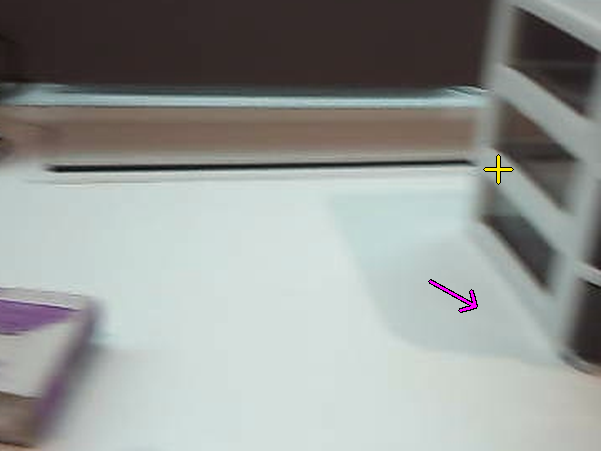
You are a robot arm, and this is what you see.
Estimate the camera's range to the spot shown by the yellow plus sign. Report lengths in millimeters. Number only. 451
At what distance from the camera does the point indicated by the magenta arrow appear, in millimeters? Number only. 426
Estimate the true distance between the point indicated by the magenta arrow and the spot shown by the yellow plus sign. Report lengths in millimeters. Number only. 86
